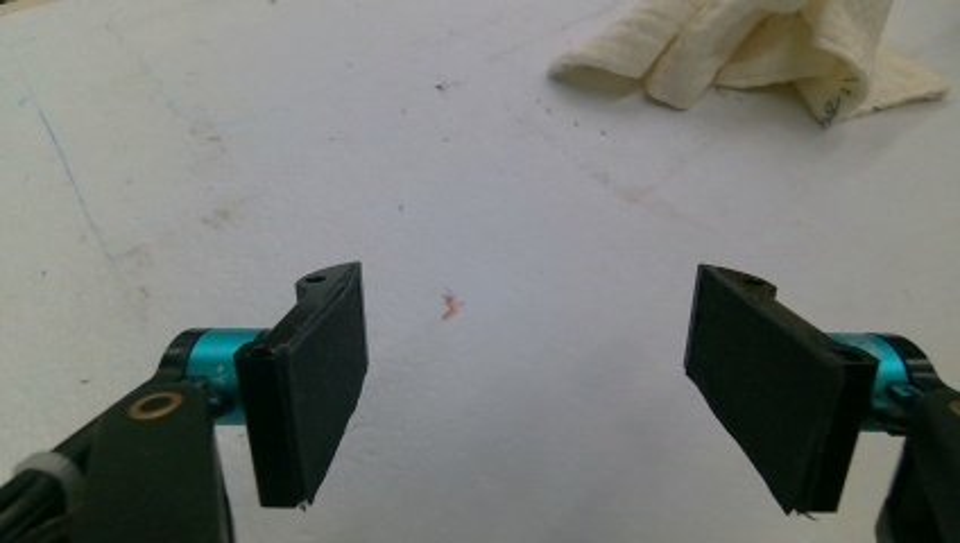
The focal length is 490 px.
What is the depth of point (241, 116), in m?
0.245
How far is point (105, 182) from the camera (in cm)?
21.6
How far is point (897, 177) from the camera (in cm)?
21.5
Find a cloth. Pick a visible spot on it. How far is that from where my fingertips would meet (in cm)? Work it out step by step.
Where the fingertips would meet: at (522, 304), depth ≈ 11.4 cm
Cloth: at (684, 44), depth ≈ 23.9 cm
Forward = object depth - fingertip depth = 23.9 - 11.4 = 12.5 cm
Right of the fingertips ≈ 9.0 cm
Down from the fingertips ≈ -11.9 cm
Total distance = sqrt(forward^2 + right^2 + down^2) = sqrt(12.5^2 + 9.0^2 + (-11.9)^2) = 19.5 cm
